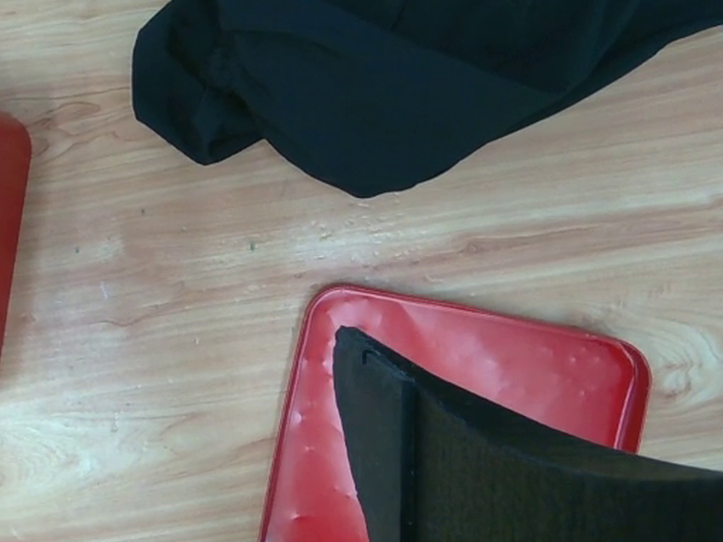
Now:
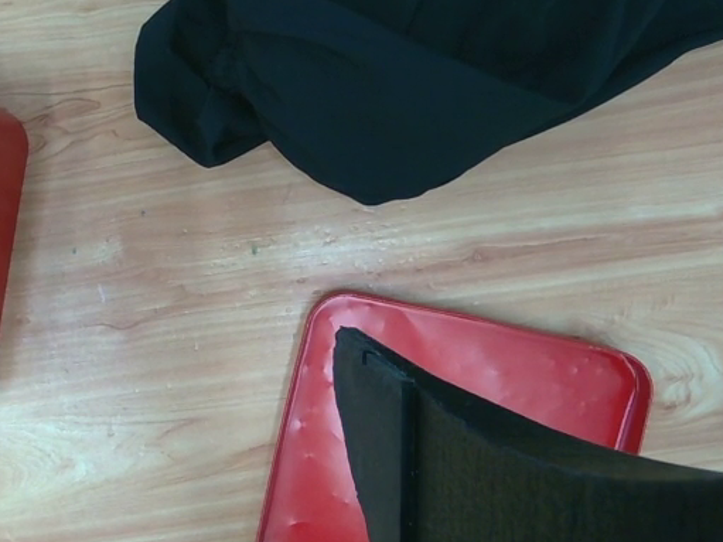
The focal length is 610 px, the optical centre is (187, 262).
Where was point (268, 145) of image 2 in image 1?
[263, 142]
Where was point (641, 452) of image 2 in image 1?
[641, 443]
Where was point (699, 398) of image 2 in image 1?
[699, 386]
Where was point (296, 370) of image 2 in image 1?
[295, 363]
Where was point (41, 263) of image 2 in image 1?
[45, 263]
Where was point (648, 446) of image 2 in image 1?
[649, 435]
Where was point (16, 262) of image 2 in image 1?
[20, 262]
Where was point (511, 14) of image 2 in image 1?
[495, 9]
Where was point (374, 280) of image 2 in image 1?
[370, 274]
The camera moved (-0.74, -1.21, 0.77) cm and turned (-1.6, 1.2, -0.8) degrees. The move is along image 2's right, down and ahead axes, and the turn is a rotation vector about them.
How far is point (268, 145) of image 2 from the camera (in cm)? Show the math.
In image 1: (263, 142)
Lens distortion: small
Corrected for the turn = (263, 142) rotated by (1.6, -1.2, 0.8) degrees = (252, 126)
Disparity in y = 126 - 145 = -19 px
Pixels from centre = 126 - 262 = -136 px
Depth = (focal length * move down - pixels from centre * move ahead) / disparity = (610 * (-1.21) - (-136) * 0.77) / (-19) = (-738.1 - (-104.72)) / (-19) = -633.38 / (-19) = 33.3 cm
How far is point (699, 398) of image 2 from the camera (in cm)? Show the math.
In image 1: (699, 386)
Lens distortion: too large to triangulate
Depth ≈ 33.2 cm
